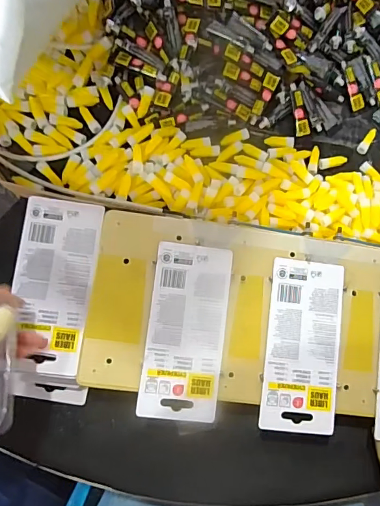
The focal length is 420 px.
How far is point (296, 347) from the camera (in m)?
0.388
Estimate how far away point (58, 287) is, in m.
0.372
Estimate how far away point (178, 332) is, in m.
0.377
